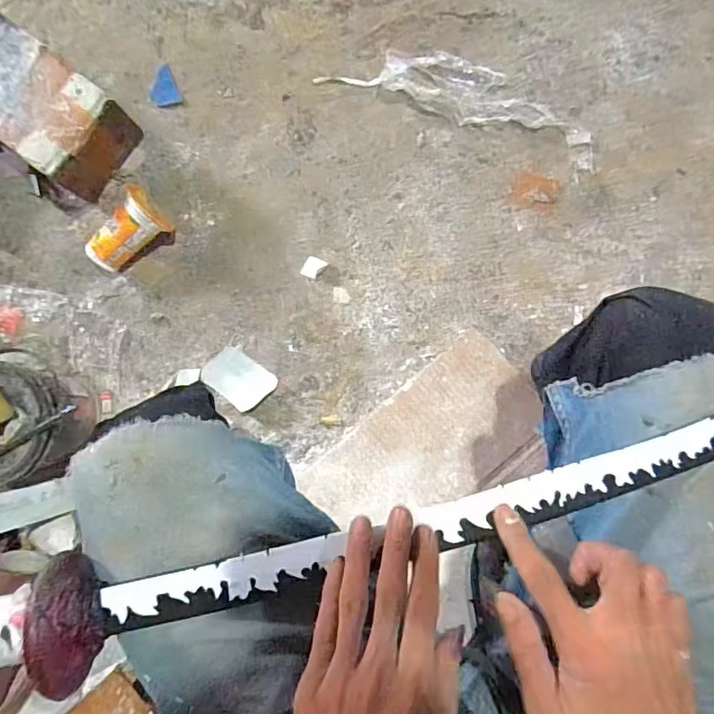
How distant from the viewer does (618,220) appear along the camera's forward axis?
0.658 metres

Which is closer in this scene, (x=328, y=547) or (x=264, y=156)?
(x=328, y=547)

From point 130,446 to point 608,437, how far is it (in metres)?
0.323

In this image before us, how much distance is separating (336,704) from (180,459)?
161 millimetres

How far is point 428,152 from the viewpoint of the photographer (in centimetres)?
66.5

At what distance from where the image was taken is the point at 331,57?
68.3cm

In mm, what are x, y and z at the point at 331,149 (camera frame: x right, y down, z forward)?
(-34, -274, 667)

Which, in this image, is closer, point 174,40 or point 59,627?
point 59,627

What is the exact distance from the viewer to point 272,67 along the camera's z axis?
68.5 centimetres

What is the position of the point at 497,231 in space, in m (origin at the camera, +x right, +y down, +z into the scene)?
(0.183, -0.164, 0.659)

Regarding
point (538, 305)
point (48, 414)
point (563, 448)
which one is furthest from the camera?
point (538, 305)

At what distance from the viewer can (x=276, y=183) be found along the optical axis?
0.664 m

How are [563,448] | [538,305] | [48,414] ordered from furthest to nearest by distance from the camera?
1. [538,305]
2. [48,414]
3. [563,448]

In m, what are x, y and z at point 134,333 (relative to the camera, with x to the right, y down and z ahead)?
(-0.286, -0.031, 0.650)

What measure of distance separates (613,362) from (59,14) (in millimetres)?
837

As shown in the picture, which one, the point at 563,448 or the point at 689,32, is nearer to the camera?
the point at 563,448

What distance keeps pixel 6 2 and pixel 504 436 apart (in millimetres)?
900

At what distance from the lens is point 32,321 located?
647 mm

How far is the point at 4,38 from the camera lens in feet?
1.919

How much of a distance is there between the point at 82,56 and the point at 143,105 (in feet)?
0.376

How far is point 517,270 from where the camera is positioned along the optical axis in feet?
2.147

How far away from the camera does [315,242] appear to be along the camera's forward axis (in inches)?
25.75

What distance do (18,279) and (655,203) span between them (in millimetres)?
840
